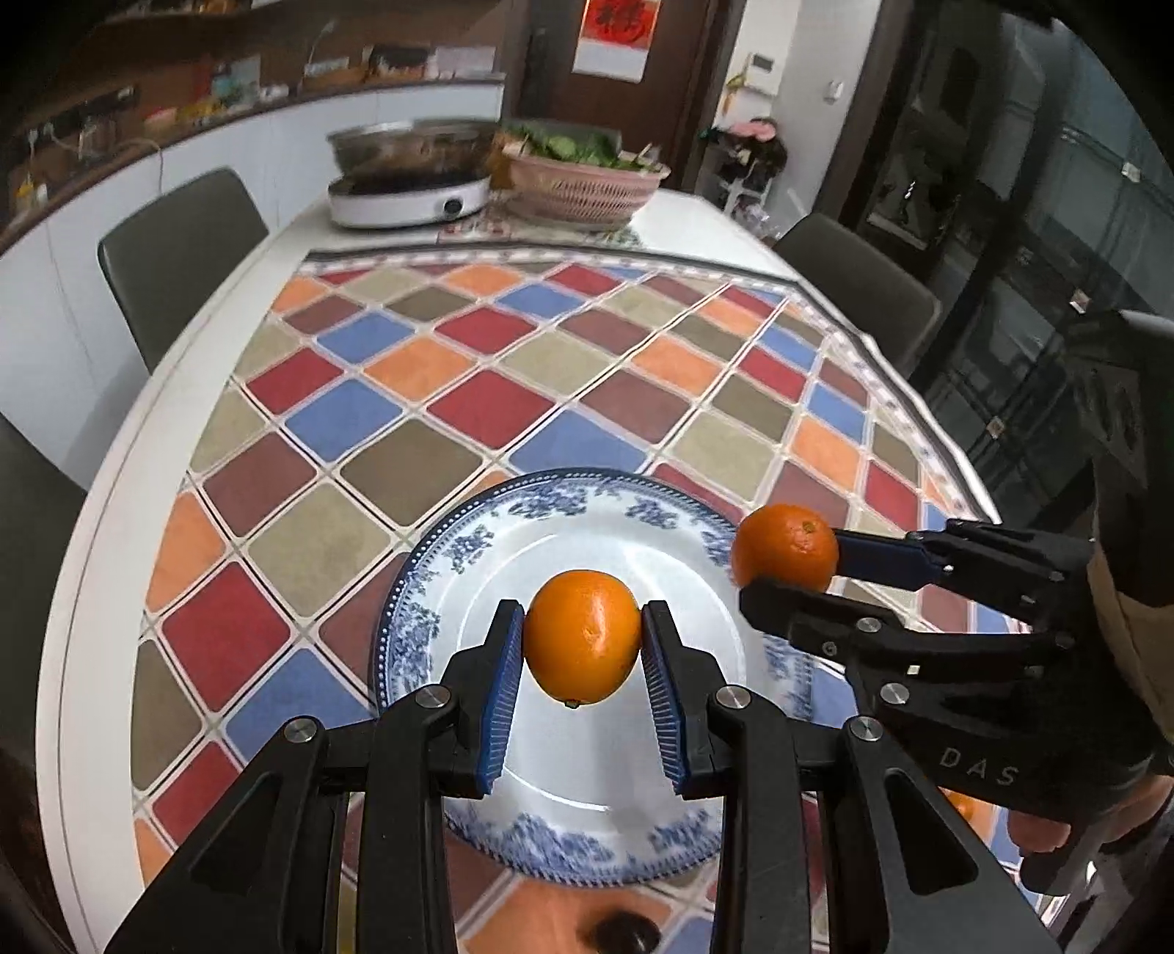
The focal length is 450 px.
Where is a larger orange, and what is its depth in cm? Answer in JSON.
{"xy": [580, 634], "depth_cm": 10.5}
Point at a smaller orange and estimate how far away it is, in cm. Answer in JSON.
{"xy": [784, 541], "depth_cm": 13.8}
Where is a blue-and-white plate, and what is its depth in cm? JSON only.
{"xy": [580, 806], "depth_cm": 16.0}
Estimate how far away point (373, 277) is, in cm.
40.9
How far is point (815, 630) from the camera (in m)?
0.11
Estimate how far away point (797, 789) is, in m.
0.05
